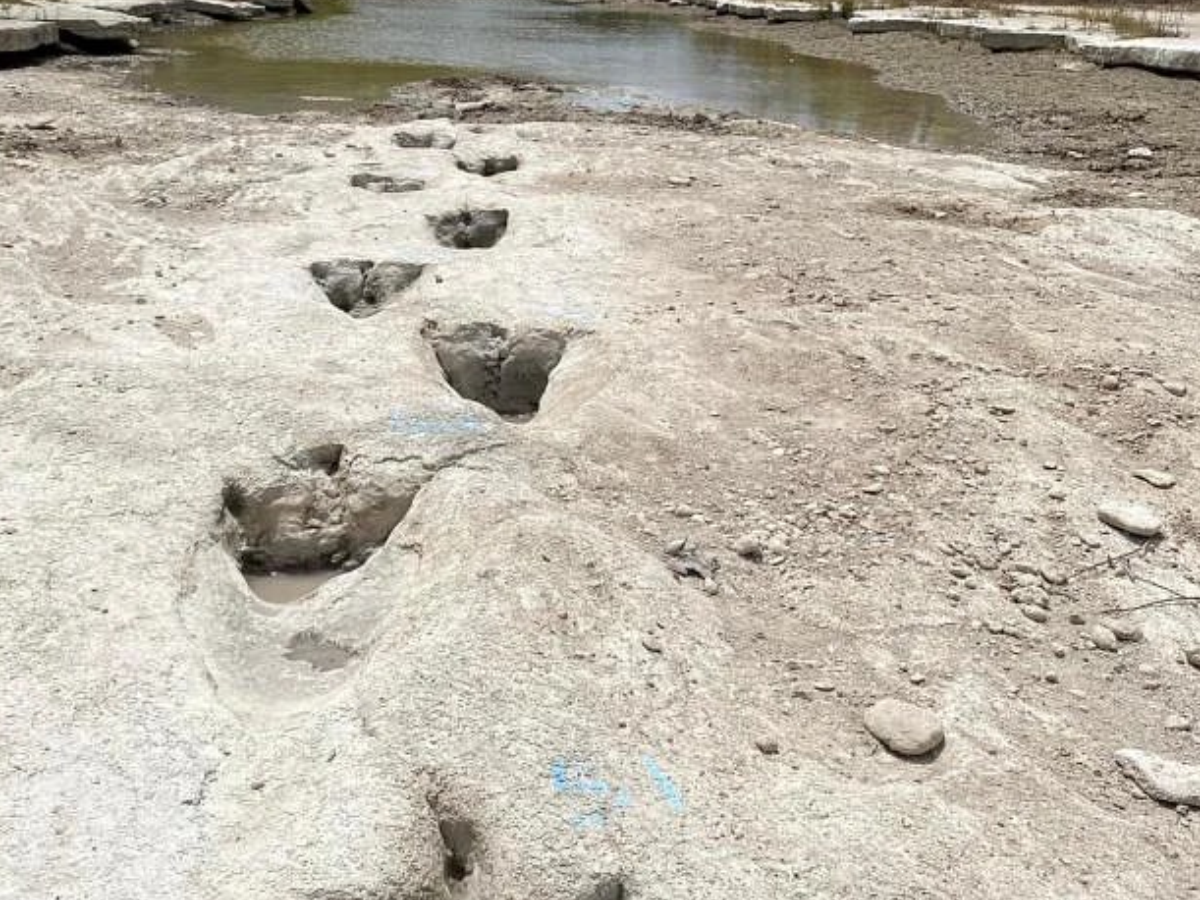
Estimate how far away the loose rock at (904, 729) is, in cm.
201.2
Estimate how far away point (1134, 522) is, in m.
2.723
